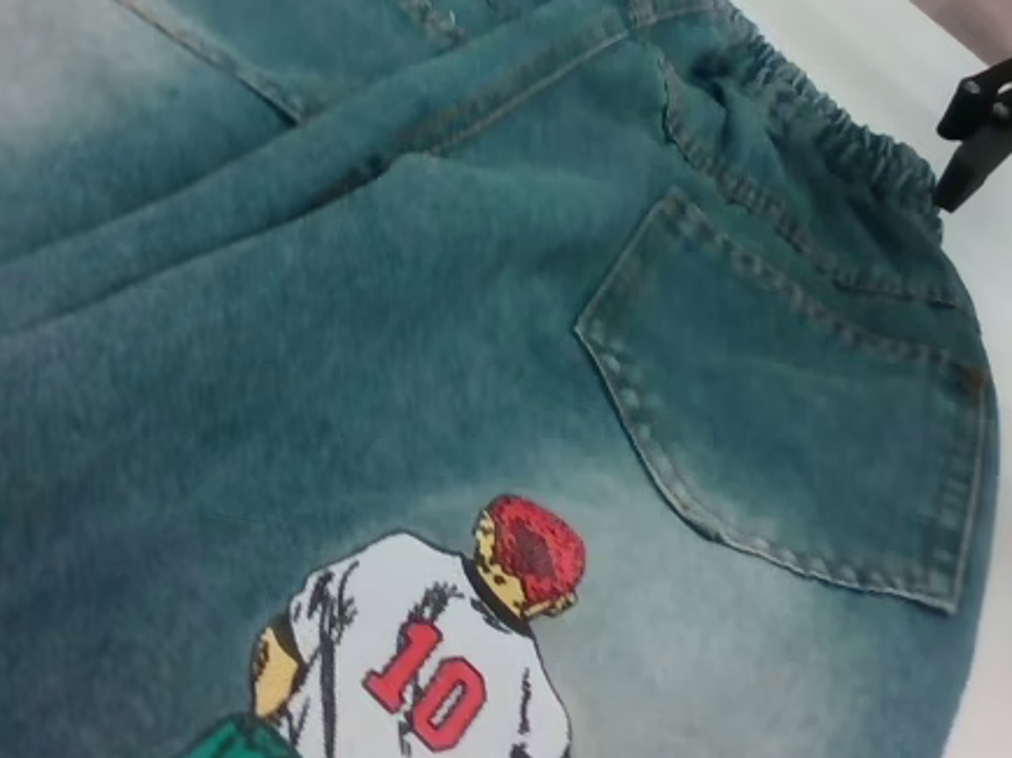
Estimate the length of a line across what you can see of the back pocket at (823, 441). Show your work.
True size ≈ 12.4 cm
Edges: (591, 304), (970, 528)
Size in the image = √((970 − 591)² + (528 − 304)²) = 440 px
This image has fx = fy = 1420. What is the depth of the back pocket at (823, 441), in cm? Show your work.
Depth = focal length × true size / size in the image = 1420 × 12.4 / 440 = 40.0 cm
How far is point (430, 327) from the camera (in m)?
0.317
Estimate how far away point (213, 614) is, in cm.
24.0
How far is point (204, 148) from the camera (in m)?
0.331
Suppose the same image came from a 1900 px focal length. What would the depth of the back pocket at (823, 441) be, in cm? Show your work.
Depth = focal length × true size / size in the image = 1900 × 12.4 / 440 = 53.5 cm
